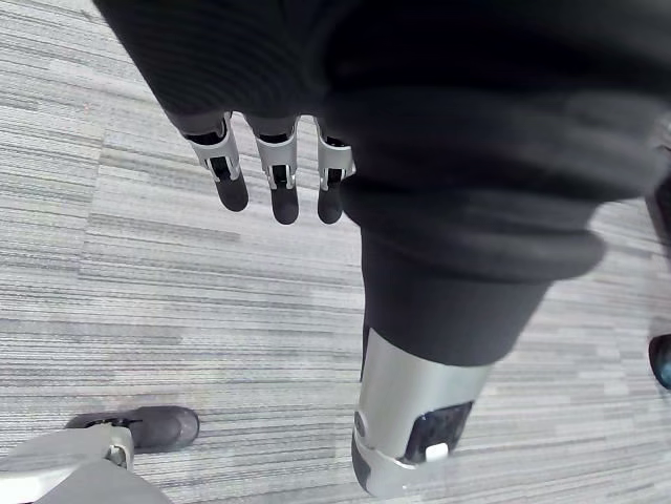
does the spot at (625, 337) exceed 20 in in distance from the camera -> yes
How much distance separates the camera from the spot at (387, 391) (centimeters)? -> Maybe 7.4 cm.
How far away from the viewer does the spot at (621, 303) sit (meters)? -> Approximately 1.056 m.
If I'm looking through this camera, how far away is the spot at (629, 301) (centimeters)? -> 108.0 cm from the camera.
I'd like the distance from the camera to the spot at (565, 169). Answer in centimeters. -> 4.3 cm from the camera.
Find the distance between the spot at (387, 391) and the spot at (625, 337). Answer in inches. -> Looks like 51.6 in.
